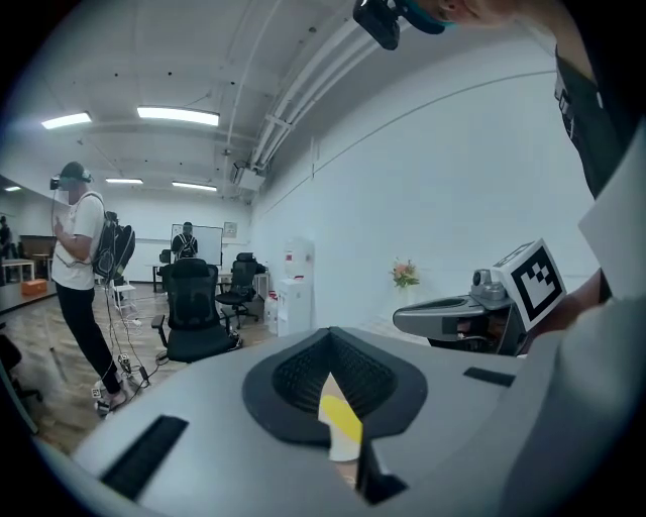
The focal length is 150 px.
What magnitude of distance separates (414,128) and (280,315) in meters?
2.034

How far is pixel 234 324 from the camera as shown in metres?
1.974

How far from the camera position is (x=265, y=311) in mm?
2176

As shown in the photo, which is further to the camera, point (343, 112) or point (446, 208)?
point (343, 112)

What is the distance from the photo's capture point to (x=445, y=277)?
63.2cm

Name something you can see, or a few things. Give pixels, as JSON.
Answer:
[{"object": "corn", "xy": [340, 421]}]

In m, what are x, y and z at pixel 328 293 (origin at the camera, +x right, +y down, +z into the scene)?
(0.046, 0.386, 1.385)

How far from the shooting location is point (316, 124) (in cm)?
174.4

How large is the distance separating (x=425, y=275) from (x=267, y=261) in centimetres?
282.1

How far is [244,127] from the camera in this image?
213.0 cm

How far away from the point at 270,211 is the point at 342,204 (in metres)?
2.206

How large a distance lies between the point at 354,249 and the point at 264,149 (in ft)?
7.292

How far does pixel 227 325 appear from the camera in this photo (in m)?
1.121

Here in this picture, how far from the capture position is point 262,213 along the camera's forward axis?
3531mm

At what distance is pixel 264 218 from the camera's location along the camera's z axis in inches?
131.83

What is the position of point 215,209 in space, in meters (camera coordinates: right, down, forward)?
(-3.271, -1.284, 3.954)

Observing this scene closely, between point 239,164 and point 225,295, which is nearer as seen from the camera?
point 225,295

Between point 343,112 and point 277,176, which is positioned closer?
point 343,112
